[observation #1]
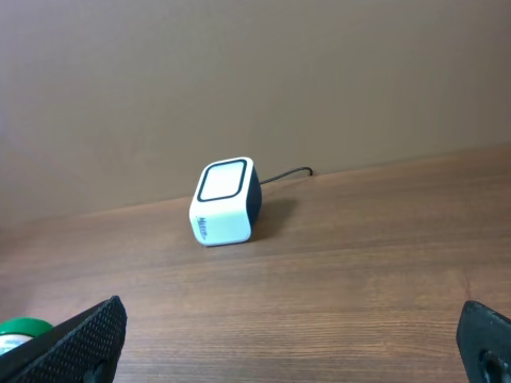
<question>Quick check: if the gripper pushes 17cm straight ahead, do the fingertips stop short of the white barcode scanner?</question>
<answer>Yes.</answer>
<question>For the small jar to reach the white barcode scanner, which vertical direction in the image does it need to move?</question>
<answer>Up.</answer>
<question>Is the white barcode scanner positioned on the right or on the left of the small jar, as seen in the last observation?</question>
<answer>Right.</answer>
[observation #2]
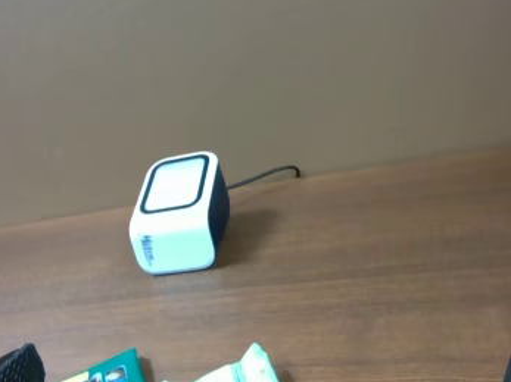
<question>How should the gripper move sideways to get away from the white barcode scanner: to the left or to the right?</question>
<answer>Right.</answer>
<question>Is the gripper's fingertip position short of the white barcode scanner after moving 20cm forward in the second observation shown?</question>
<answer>Yes.</answer>
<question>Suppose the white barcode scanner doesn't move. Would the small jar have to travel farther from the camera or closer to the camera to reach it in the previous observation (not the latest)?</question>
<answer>Farther.</answer>
